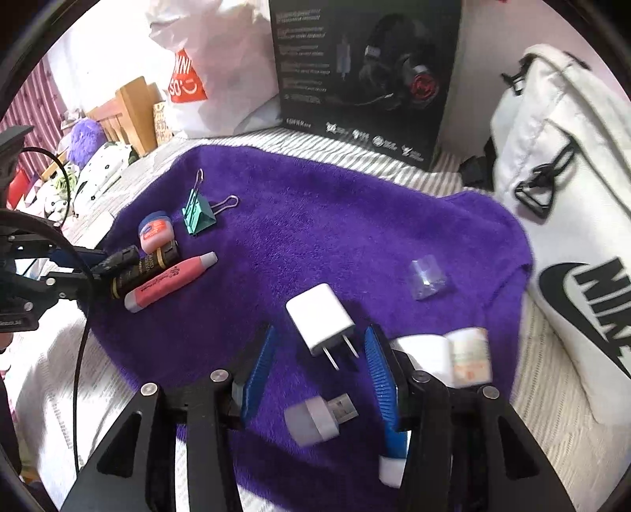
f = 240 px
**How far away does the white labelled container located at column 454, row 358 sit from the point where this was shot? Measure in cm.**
10.5 cm

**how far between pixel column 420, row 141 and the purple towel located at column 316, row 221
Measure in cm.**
14.9 cm

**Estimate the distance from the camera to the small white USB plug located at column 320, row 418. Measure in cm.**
9.8 cm

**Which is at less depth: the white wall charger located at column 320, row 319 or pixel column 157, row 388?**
pixel column 157, row 388

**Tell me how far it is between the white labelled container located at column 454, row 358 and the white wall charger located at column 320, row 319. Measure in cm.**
7.4 cm

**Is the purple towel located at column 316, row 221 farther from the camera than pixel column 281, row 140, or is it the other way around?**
pixel column 281, row 140

